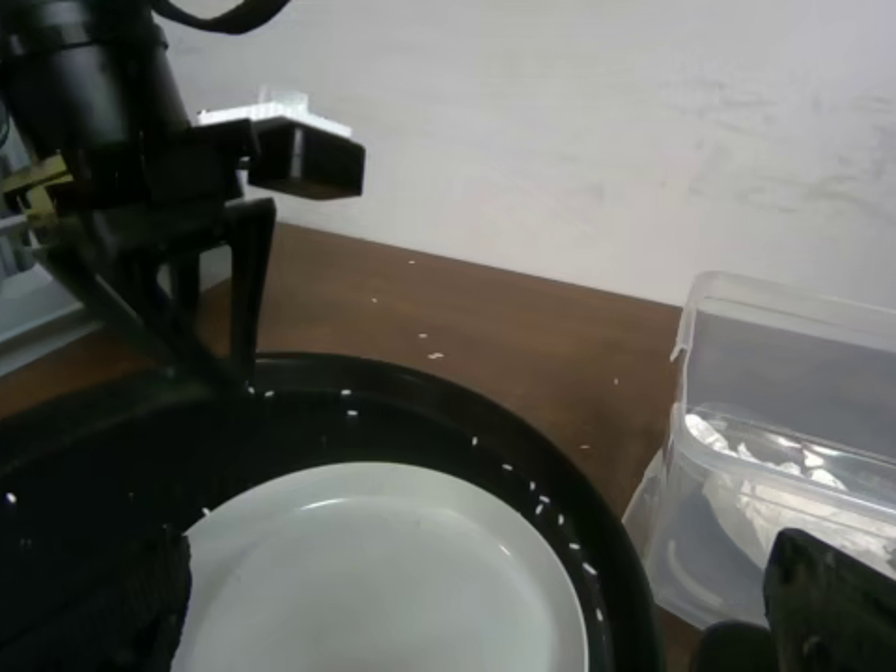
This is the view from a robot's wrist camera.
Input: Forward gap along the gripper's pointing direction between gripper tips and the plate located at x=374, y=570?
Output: Around 5.6in.
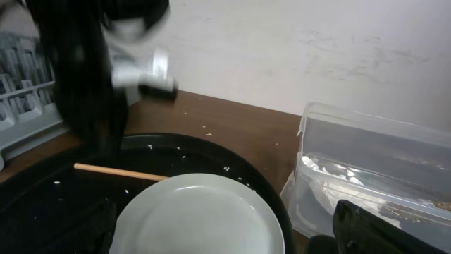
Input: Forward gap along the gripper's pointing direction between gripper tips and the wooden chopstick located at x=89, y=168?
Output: Around 8.4in.
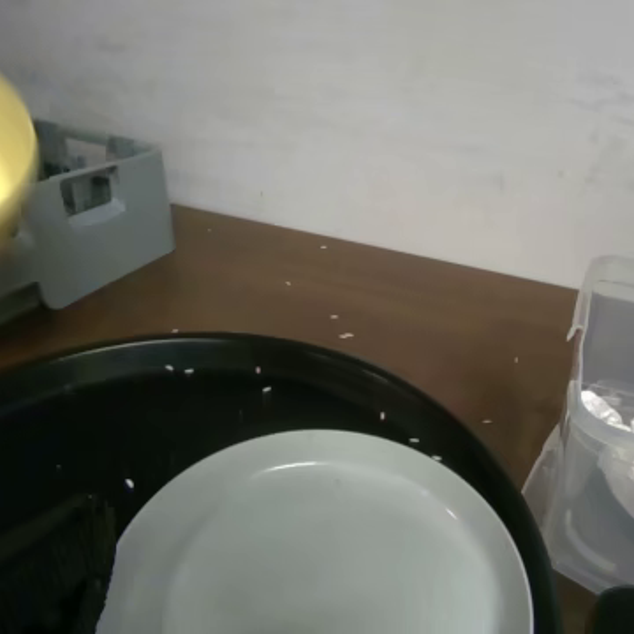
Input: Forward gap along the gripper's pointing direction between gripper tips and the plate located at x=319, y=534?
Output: Around 5.7in.
